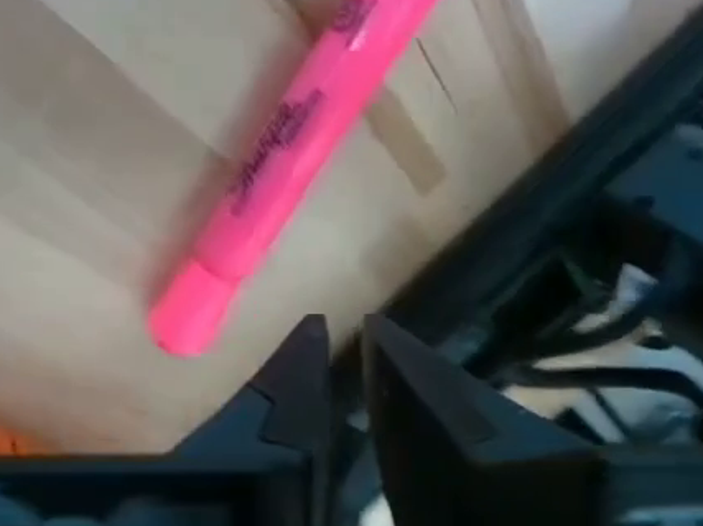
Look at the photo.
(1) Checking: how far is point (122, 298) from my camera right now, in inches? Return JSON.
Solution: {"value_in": 6.0}
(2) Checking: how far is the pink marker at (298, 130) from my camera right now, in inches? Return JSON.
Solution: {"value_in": 5.3}
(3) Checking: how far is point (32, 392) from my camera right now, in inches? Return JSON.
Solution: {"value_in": 6.1}
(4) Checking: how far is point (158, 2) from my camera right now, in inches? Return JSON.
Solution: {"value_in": 4.5}
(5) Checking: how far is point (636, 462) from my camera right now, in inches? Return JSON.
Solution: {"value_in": 1.5}
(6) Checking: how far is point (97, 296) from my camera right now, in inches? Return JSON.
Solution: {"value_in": 5.9}
